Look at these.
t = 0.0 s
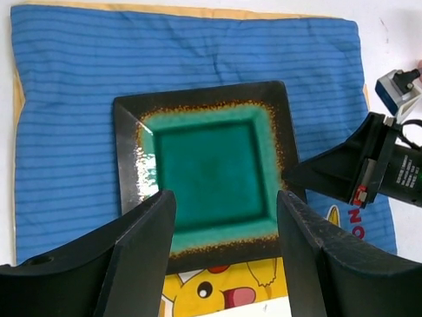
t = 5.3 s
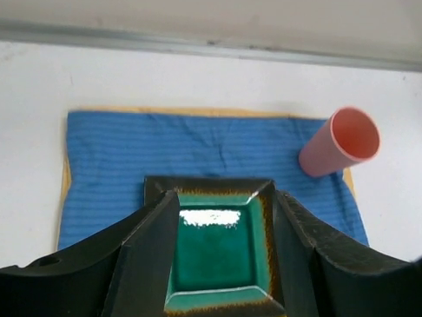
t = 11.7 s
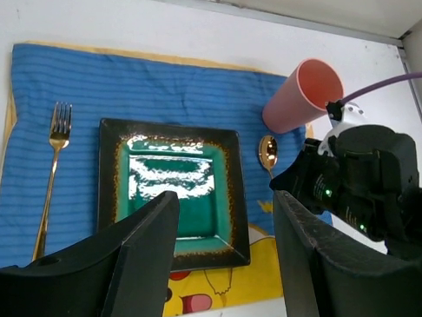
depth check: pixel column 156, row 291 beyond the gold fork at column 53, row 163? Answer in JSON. {"answer": false}
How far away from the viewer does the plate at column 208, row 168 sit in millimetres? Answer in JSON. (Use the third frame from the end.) {"answer_mm": 417}
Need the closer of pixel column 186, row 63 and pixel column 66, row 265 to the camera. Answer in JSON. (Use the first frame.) {"answer": "pixel column 66, row 265"}
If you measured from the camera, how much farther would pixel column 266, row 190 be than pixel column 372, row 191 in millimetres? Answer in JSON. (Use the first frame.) {"answer_mm": 99}
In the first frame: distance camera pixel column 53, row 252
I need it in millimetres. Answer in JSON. {"answer_mm": 84}
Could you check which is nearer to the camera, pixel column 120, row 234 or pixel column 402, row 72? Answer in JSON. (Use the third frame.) {"answer": "pixel column 120, row 234"}
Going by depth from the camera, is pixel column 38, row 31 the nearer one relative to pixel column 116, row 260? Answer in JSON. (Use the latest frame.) {"answer": false}
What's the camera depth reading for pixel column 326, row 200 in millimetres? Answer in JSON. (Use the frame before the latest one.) {"answer_mm": 569}
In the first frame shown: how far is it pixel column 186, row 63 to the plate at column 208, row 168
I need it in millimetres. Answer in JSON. {"answer_mm": 137}
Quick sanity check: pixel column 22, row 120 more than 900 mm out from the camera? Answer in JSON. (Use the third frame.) {"answer": false}
